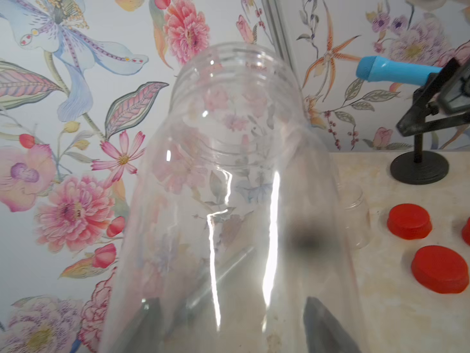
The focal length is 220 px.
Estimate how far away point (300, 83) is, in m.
0.751
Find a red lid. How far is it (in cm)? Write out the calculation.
Location: (440, 271)
Endpoints: (433, 290), (450, 249)
Apparent size = sqrt((450 - 433)^2 + (290 - 249)^2) = 44 px
Physical size ≈ 7.3 cm
Depth = focal length * physical size / apparent size = 220 * 7.3 / 44 = 36.5 cm
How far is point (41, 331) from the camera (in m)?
0.345
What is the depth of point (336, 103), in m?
0.717
